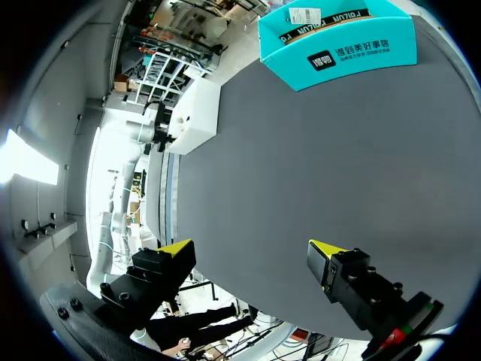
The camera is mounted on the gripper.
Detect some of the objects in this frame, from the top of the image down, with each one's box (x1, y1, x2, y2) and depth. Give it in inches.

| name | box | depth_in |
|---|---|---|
| white metal rack | [134, 52, 212, 104] | 118.0 |
| white box | [166, 78, 221, 155] | 23.4 |
| brown cardboard box | [127, 202, 140, 224] | 136.5 |

